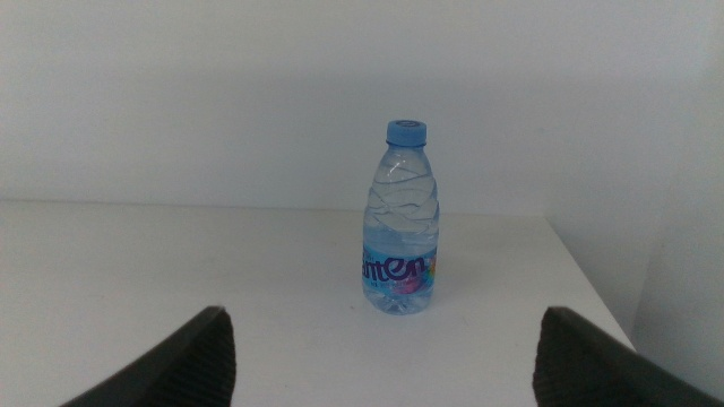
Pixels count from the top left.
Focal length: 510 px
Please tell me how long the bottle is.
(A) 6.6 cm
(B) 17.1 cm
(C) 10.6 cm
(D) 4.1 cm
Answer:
B
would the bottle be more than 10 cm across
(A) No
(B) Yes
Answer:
A
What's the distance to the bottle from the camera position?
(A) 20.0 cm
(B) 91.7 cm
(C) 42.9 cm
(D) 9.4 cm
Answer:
C
